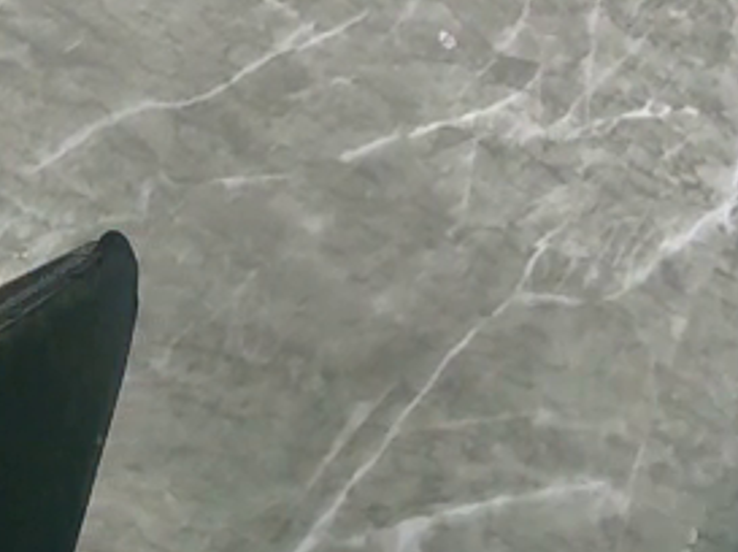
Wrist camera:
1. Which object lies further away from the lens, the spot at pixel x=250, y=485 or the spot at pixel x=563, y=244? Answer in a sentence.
Checking the spot at pixel x=250, y=485 against the spot at pixel x=563, y=244, the farther from the camera turns out to be the spot at pixel x=563, y=244.
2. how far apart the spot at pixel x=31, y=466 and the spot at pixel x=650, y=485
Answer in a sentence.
Between the spot at pixel x=31, y=466 and the spot at pixel x=650, y=485, the distance is 12.8 inches.
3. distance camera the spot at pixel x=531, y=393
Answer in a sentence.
Along the camera's viewing axis, the spot at pixel x=531, y=393 is 15.5 inches out.
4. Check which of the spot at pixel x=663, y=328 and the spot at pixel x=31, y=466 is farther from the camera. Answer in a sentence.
Looking at the spot at pixel x=663, y=328 and the spot at pixel x=31, y=466, the one further back is the spot at pixel x=663, y=328.
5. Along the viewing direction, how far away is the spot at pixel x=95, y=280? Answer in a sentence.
From where the picture was taken, the spot at pixel x=95, y=280 is about 5.6 inches away.
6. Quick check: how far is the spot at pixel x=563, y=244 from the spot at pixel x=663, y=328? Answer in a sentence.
The actual distance between the spot at pixel x=563, y=244 and the spot at pixel x=663, y=328 is close to 2.2 inches.
